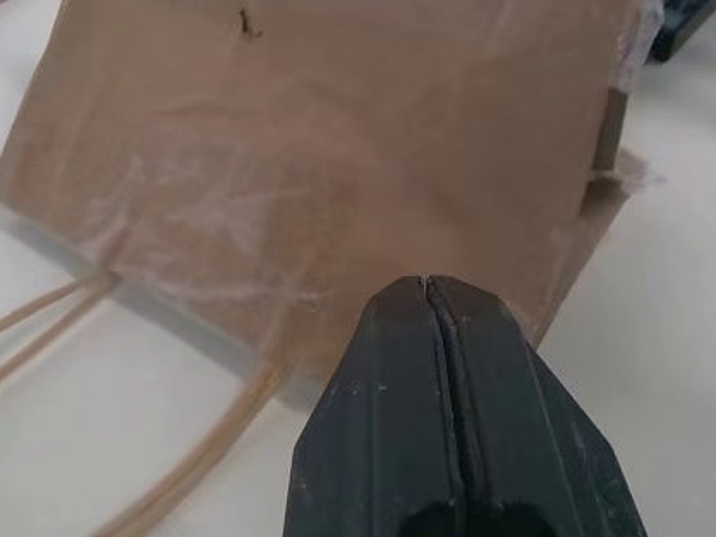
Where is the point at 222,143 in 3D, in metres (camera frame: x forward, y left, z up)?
(0.196, 0.039, 0.036)

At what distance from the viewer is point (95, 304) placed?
0.220 meters

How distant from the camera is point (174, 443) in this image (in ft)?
0.613

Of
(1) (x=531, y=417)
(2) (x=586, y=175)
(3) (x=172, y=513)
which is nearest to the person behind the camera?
(1) (x=531, y=417)

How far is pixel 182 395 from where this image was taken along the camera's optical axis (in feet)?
0.641

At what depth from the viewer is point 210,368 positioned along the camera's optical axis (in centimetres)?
19.9

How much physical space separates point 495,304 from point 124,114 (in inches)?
6.96

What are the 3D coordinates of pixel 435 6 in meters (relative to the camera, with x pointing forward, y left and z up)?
(0.142, -0.016, 0.056)

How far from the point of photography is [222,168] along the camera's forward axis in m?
0.194

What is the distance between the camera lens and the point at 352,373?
2.85 inches

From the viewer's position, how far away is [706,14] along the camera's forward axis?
0.280 m

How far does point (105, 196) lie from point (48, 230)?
0.026 metres

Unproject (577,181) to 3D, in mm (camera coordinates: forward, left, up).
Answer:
(131, -43, 17)

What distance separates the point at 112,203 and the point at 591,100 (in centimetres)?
15.2

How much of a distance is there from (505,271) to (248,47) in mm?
104

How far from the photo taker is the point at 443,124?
0.143m

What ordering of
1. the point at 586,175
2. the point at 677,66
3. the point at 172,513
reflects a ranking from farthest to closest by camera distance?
the point at 677,66
the point at 172,513
the point at 586,175

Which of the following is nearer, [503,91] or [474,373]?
[474,373]

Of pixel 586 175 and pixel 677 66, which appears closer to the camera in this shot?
pixel 586 175

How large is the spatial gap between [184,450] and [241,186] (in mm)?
74

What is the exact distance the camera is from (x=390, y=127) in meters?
0.152

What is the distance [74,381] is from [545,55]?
160 millimetres

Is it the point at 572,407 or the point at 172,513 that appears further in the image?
the point at 172,513
